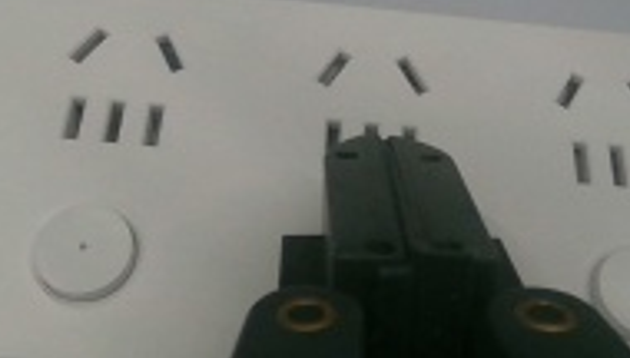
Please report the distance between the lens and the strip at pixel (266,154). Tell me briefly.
Around 116 mm.
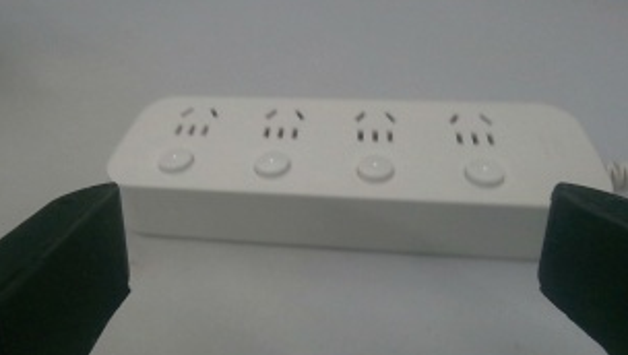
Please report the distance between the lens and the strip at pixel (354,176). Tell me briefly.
Around 181 mm.
